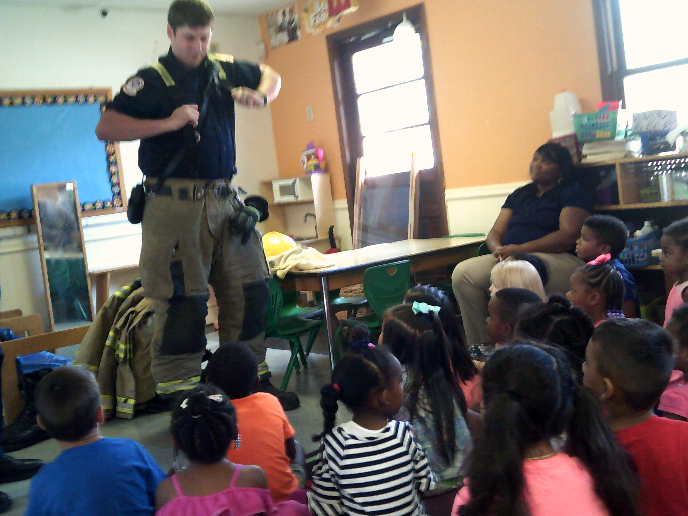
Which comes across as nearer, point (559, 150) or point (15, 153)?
point (559, 150)

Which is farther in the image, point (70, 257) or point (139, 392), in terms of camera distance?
point (70, 257)

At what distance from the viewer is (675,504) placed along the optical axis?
1.24 metres

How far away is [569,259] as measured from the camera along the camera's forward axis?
11.2ft

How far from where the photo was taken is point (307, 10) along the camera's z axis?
5.81 m

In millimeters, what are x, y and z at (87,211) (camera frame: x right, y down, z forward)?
(-2073, -373, 5199)

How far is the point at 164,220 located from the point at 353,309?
5.39 ft

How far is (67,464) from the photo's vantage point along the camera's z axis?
4.65ft

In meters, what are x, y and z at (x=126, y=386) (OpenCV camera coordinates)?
(-1.10, 0.65, 3.27)

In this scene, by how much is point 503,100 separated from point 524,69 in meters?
0.26

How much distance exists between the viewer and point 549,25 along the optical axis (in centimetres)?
423

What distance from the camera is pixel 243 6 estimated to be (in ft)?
19.3

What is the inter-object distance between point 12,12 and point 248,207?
3.37 meters

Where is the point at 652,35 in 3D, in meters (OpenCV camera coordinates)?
(1.86, -1.34, 3.88)

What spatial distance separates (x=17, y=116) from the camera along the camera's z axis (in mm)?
4898

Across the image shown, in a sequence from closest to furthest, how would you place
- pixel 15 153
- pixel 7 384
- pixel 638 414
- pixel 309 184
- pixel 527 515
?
pixel 527 515, pixel 638 414, pixel 7 384, pixel 15 153, pixel 309 184

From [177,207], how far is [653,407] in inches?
74.0

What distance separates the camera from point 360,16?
17.8ft

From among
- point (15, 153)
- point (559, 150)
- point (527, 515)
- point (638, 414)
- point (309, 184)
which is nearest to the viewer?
point (527, 515)

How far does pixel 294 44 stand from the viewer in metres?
6.05

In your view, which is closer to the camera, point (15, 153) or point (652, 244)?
point (652, 244)

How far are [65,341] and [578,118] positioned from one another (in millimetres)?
3130

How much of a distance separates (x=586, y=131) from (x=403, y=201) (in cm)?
193
